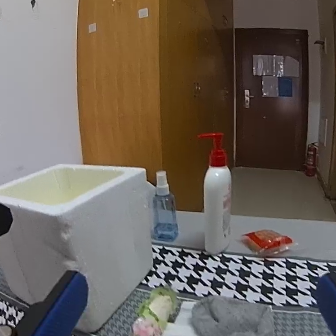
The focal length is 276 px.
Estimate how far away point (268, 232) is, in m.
0.482
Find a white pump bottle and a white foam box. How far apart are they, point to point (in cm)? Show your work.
White pump bottle: at (217, 198), depth ≈ 42.9 cm
White foam box: at (75, 234), depth ≈ 24.8 cm
Gap across the image ≈ 15.1 cm
Depth gap = 42.9 - 24.8 = 18.1 cm
Total distance = √(gap across the image² + depth gap²) = √(15.1² + 18.1²) = 23.6 cm
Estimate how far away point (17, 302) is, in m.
0.318
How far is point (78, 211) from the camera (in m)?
0.249
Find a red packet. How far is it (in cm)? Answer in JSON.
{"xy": [267, 241], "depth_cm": 45.2}
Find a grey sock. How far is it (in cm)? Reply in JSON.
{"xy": [239, 333], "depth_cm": 25.2}
